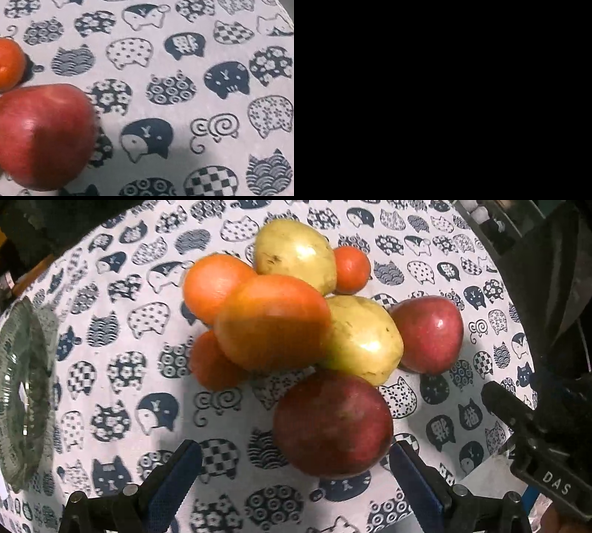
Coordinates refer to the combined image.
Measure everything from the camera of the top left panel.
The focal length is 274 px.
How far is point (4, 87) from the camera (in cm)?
21.2
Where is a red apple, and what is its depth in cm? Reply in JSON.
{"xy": [43, 137], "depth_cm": 14.5}
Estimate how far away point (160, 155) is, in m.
0.203
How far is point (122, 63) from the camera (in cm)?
23.6
